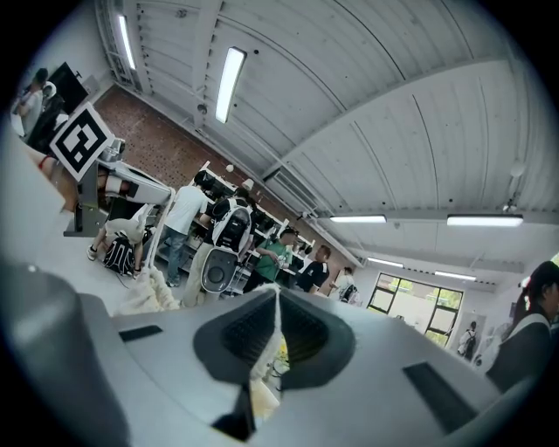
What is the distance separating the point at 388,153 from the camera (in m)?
1.315

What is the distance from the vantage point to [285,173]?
2.684m

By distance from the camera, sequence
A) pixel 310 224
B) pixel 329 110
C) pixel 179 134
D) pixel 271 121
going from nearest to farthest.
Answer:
pixel 329 110, pixel 271 121, pixel 179 134, pixel 310 224

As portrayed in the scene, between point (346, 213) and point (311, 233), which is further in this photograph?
point (311, 233)

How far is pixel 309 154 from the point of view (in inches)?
82.48

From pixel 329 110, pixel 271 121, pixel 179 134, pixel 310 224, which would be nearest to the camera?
pixel 329 110

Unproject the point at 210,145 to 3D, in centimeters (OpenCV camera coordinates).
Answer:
(-167.5, -181.9, 255.7)

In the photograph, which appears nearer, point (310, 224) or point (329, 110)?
point (329, 110)

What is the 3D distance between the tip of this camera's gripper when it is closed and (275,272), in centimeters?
201.2

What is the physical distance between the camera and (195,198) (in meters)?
1.685

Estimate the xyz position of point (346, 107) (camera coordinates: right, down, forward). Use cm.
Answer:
(73.2, -132.8, 112.2)

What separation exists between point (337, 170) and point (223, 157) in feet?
8.416

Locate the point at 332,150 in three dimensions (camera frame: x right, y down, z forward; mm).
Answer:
(769, -1125, 1797)

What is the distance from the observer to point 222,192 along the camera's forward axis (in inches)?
89.83

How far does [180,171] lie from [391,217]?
14.589 feet

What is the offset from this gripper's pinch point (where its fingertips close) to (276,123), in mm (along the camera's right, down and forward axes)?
(-87, -1660, 1698)

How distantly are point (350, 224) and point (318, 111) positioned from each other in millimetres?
3040

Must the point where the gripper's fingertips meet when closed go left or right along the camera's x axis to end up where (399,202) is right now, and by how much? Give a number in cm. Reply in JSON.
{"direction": "right", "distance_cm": 207.1}

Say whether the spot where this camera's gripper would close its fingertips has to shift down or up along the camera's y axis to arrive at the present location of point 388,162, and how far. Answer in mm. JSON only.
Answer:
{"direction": "up", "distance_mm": 895}

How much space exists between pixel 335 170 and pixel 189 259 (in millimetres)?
3010

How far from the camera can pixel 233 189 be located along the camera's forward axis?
7.757 feet

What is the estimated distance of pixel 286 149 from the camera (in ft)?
7.424

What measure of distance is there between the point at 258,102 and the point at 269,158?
125.2 centimetres

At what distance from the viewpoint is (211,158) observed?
2.674 meters

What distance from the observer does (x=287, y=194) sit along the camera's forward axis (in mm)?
3088

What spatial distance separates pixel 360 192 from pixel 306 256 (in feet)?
6.465

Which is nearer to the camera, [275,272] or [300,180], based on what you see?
[275,272]
